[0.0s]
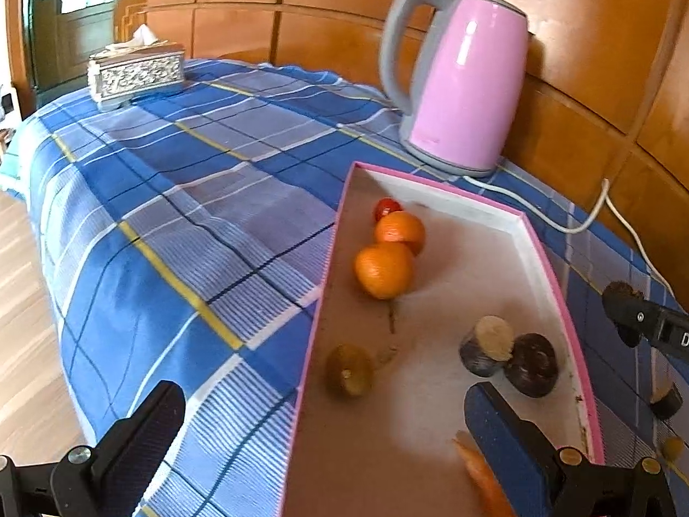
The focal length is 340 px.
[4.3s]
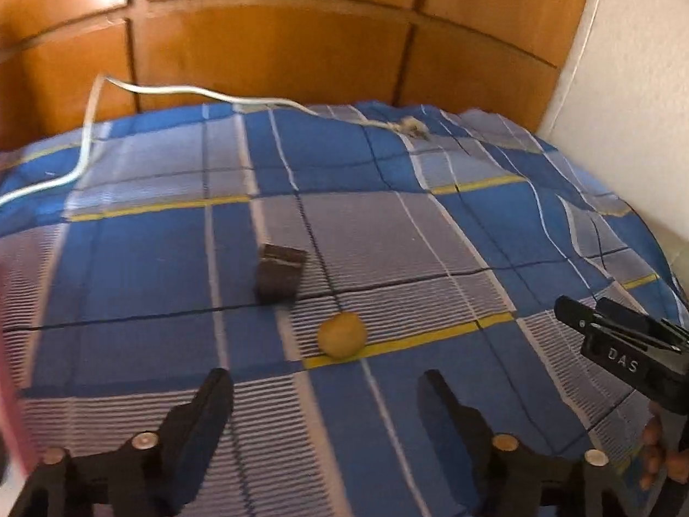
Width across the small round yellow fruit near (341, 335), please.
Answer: About 0.029 m
